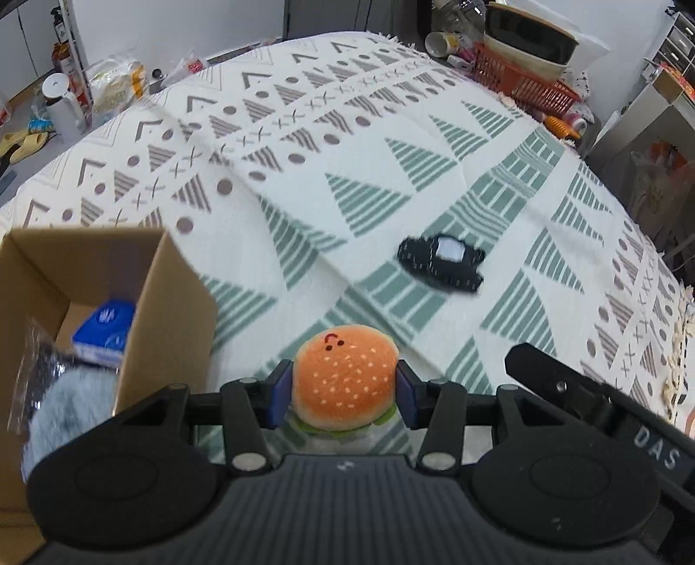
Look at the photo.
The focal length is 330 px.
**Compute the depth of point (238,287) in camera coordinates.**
about 22.6cm

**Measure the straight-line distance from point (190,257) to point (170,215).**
about 5.2cm

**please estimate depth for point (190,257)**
about 23.4cm

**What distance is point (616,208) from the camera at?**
about 32.2cm

